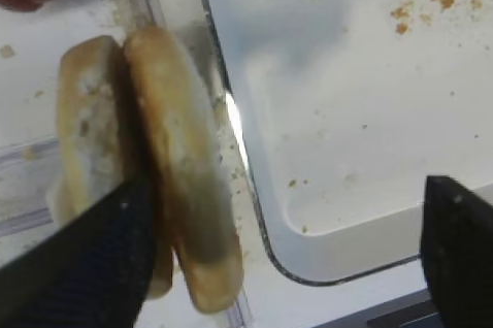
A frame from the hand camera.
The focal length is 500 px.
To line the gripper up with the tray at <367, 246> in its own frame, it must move 82 mm down.
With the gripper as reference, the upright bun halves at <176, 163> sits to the left.
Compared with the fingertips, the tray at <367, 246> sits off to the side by 38 mm right.
